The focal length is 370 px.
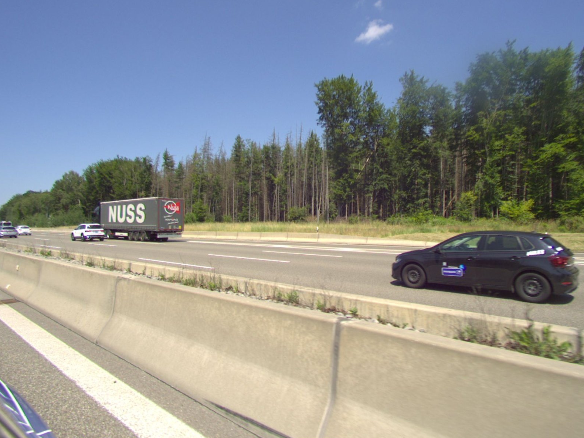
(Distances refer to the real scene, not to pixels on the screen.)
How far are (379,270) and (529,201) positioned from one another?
40681 millimetres

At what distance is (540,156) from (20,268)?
54170mm

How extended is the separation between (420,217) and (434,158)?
45.4 feet

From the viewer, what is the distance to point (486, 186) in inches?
1909

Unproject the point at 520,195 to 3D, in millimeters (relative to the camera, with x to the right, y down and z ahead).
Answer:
(35246, -3491, 55590)

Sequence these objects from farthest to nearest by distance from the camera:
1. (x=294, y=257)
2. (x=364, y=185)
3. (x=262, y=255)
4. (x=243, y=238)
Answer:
(x=364, y=185), (x=243, y=238), (x=262, y=255), (x=294, y=257)

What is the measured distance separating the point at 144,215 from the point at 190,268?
23.6 m

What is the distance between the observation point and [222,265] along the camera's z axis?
48.3ft

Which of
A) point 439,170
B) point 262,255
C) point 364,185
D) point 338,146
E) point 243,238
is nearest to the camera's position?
point 262,255

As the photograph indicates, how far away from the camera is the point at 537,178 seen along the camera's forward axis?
4691 centimetres

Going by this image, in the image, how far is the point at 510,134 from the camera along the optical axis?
179 feet

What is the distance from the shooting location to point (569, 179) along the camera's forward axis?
4160 centimetres

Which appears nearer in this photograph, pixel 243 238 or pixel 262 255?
pixel 262 255

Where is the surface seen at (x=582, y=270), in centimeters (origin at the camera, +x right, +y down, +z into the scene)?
(541, 92, 666)

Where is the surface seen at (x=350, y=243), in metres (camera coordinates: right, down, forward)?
(4.94, 2.02, 31.12)

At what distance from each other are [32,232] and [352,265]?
5888cm

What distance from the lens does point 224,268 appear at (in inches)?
531

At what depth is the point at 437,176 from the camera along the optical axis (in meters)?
60.0

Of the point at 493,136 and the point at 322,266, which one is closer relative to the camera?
the point at 322,266

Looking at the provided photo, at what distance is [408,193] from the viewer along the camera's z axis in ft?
185

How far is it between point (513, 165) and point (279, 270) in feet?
179

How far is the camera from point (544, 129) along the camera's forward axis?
46.5 meters
